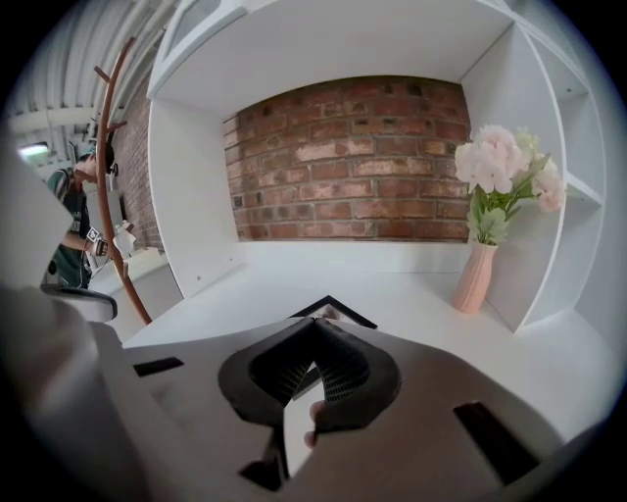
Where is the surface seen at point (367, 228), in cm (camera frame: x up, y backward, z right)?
(5.3, -42.7, 15.7)

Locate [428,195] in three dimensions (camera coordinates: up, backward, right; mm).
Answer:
(144, -346, 320)

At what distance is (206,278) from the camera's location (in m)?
0.360

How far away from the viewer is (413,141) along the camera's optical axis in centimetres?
30.9

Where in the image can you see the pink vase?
(477, 279)

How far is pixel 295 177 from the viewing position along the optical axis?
434 millimetres

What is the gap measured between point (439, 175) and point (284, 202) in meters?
0.475

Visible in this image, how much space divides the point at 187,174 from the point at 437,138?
0.675 metres

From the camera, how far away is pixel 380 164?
0.357 meters

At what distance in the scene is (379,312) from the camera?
24.5cm

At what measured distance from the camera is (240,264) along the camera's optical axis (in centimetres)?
49.0

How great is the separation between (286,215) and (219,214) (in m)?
0.213

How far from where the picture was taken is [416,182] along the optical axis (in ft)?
1.132

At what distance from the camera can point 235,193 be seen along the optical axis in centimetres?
51.2

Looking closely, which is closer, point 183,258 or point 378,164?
point 183,258

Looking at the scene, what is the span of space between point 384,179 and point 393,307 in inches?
12.82

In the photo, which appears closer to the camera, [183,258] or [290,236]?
[183,258]
